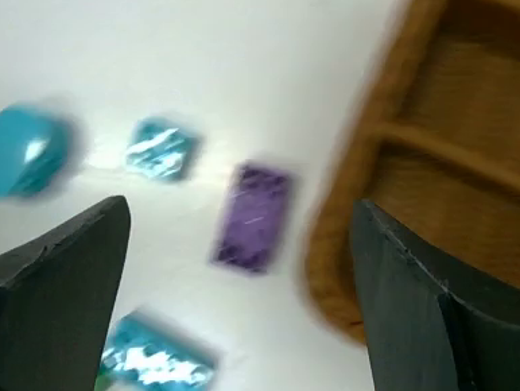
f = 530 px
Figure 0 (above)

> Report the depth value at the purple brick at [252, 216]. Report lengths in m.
0.310m
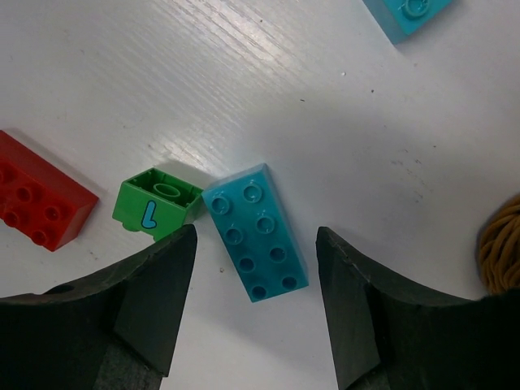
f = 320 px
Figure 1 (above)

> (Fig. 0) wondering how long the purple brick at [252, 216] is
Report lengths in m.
0.062m
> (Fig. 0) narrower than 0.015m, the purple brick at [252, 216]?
no
